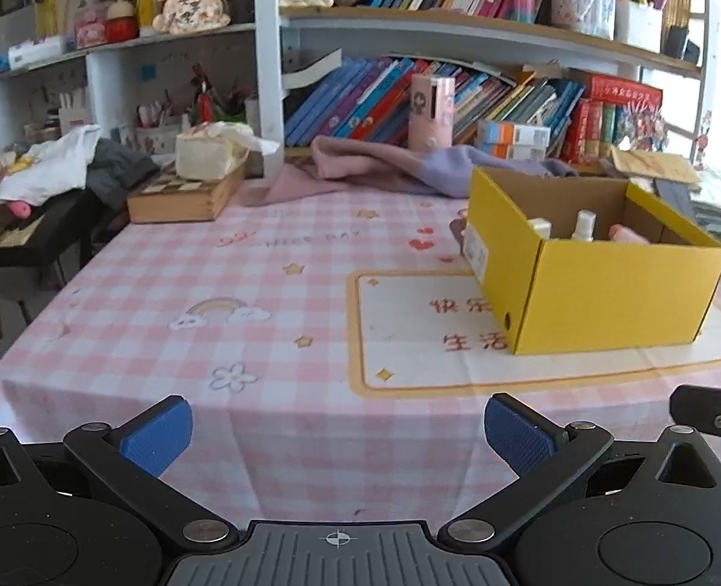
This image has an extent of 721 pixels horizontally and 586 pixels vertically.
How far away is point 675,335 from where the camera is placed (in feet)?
1.326

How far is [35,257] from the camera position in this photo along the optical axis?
589 millimetres

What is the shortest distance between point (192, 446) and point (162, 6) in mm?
776

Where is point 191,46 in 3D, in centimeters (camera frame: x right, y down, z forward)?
(-41.9, -62.2, 96.2)

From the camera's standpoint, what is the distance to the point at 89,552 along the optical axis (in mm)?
48

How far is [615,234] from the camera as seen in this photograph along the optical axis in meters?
0.472

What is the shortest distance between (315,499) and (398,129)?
2.372 ft

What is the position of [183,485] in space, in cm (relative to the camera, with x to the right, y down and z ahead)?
(-17.4, 19.3, 39.8)

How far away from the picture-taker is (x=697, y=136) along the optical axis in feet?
2.525

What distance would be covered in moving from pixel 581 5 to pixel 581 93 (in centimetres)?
20.9

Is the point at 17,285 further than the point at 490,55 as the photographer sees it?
Yes

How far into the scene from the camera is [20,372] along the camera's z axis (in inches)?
13.81

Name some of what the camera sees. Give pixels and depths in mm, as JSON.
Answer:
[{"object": "yellow cardboard box", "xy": [604, 289], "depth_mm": 366}, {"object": "side table", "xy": [61, 219], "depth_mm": 635}, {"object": "pink checked tablecloth", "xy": [242, 295], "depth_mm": 484}, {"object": "pink-purple cloth", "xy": [374, 168], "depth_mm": 770}, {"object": "white spray bottle", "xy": [583, 226], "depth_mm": 398}, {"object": "tissue pack", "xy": [208, 157], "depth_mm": 660}]

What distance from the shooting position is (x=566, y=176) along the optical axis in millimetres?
783

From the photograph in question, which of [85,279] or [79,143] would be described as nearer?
[85,279]

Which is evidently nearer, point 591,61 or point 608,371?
point 608,371

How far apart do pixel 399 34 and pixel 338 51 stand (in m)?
0.228

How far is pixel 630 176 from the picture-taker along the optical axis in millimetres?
699
